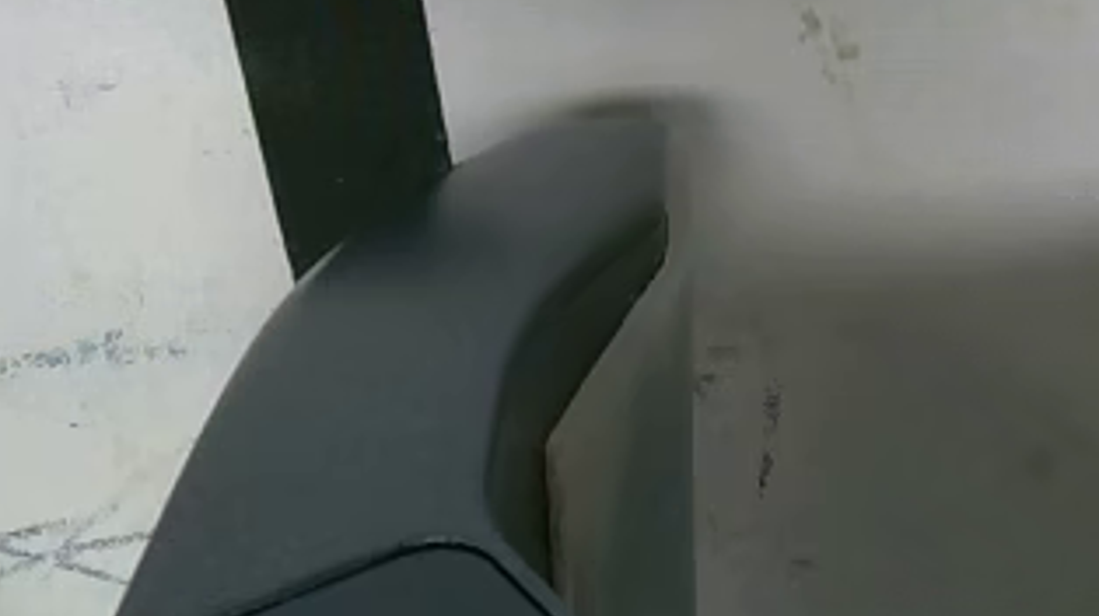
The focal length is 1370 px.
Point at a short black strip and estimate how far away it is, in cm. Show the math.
Pixel: (320, 15)
Endpoints: (236, 49), (426, 15)
Size in pixels = sqrt((426 - 236)**2 + (49 - 15)**2) = 193 px
Real size ~ 2.0 cm
Depth = focal length * real size / size in pixels = 1370 * 2.0 / 193 = 14.2 cm
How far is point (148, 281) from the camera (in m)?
0.15
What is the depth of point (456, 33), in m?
0.14
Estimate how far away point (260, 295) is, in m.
0.15
